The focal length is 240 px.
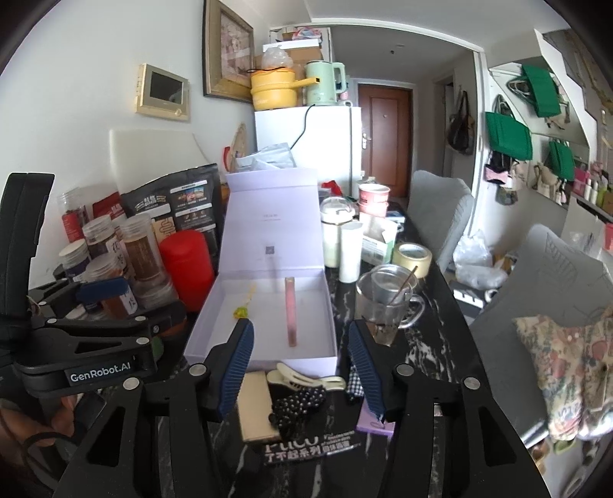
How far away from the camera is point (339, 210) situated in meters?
0.508

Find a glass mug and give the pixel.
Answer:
(387, 303)

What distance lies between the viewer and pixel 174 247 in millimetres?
391

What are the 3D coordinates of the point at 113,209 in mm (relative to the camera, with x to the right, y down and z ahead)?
(-423, -117, 397)

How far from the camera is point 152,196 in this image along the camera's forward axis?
43.2cm

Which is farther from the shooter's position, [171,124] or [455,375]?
[171,124]

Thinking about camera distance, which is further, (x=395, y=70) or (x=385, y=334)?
(x=395, y=70)

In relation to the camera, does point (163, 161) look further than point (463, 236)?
No

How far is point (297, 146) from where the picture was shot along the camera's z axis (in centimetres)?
102.0

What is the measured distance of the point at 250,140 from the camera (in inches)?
44.73

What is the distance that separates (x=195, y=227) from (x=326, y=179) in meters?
0.773

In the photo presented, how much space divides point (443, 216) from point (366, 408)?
0.636 m

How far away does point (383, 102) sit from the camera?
118.58 inches

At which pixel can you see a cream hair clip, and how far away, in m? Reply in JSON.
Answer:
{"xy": [303, 379], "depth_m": 0.300}

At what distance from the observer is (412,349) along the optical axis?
13.85 inches

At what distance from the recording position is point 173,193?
1.473 feet

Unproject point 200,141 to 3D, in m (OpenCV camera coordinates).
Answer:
(-0.368, -0.438, 0.729)

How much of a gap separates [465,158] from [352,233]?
2025 mm

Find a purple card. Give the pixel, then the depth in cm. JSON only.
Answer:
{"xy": [370, 421], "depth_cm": 24.0}

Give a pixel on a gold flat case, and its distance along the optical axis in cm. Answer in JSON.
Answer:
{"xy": [255, 406], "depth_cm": 24.9}

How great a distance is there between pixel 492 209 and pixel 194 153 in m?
2.200
